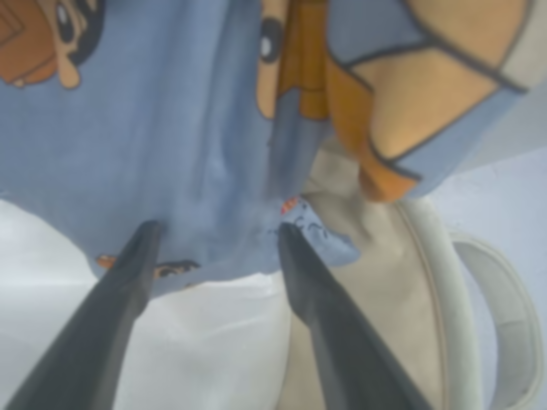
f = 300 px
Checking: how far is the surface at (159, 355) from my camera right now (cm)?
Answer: 19.5 centimeters
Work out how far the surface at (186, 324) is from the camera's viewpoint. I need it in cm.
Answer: 20.6 centimeters
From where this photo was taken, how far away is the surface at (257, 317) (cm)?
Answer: 21.5 centimeters
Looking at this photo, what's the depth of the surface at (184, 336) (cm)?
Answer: 20.4 centimeters
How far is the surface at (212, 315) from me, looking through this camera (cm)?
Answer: 21.0 centimeters
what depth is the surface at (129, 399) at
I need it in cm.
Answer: 18.2 centimeters
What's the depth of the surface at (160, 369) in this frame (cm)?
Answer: 19.4 centimeters
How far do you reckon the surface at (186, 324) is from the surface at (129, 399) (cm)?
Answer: 5.7 centimeters
